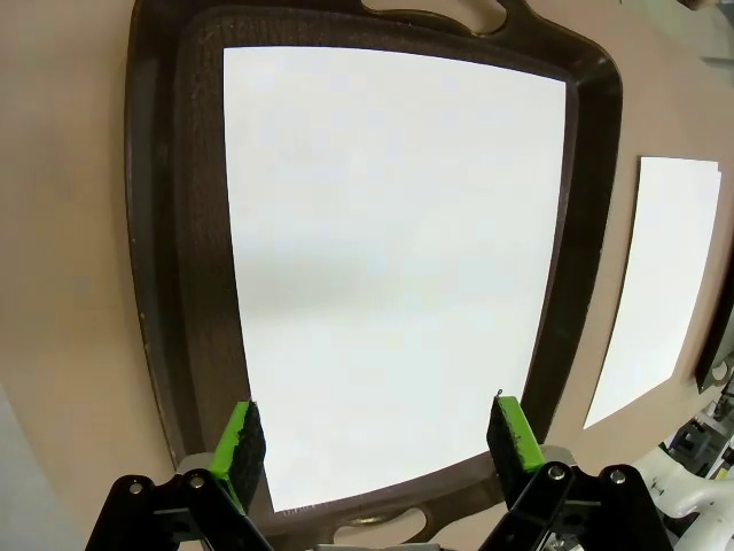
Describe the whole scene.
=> A dark brown tray with handle openings sits on a tan surface, with a large white sheet lying in it. More white paper lies to the right of the tray. Two black gripper fingers with green strips reach in from the bottom of the view.
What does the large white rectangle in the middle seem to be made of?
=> It seems to be made of paper.
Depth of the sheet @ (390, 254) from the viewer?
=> 229 mm
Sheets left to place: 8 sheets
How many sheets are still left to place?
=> 8 sheets
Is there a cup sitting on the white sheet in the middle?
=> No, there is no cup on the sheet.
